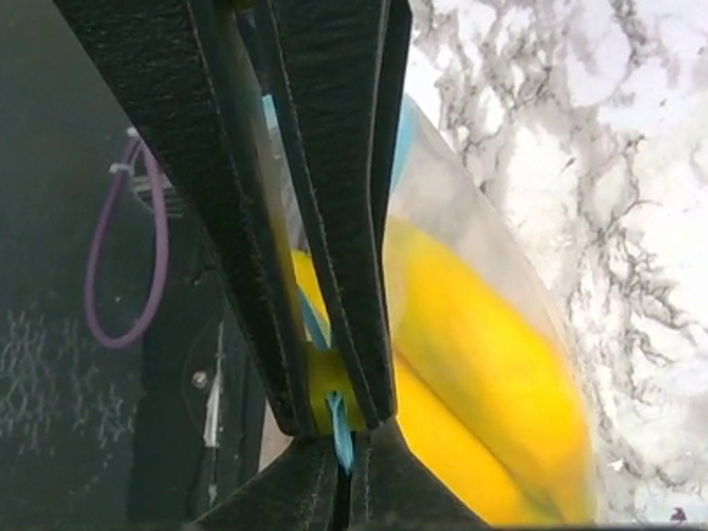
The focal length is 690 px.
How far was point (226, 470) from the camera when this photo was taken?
18.62 inches

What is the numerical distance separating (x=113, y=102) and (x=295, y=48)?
1.939 ft

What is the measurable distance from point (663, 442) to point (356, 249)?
39.7 cm

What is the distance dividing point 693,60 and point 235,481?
458mm

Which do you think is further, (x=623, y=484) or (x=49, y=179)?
(x=49, y=179)

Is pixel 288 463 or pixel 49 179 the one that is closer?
pixel 288 463

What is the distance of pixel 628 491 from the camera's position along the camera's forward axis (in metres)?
0.412

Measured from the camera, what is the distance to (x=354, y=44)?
3.16 inches

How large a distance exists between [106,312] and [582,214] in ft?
1.207

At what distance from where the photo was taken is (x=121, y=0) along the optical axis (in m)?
0.076

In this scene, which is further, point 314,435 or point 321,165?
point 314,435

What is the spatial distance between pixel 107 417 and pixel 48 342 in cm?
8.5

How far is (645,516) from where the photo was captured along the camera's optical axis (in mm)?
404

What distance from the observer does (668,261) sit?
1.517 ft

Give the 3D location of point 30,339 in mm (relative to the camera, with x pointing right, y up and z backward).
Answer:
(-255, -59, -549)

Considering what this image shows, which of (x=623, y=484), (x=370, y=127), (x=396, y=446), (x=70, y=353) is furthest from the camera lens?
(x=70, y=353)

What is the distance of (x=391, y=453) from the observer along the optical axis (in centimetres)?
10.2

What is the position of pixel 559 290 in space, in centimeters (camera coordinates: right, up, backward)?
(14.3, -1.7, -47.2)

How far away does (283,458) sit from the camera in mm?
102

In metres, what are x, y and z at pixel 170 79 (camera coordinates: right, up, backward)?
(-0.021, 0.021, -0.080)

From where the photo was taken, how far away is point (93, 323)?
0.523 metres

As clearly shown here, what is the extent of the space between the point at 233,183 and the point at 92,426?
476mm

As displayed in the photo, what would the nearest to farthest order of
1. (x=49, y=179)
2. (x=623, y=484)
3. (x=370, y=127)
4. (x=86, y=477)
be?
1. (x=370, y=127)
2. (x=623, y=484)
3. (x=86, y=477)
4. (x=49, y=179)
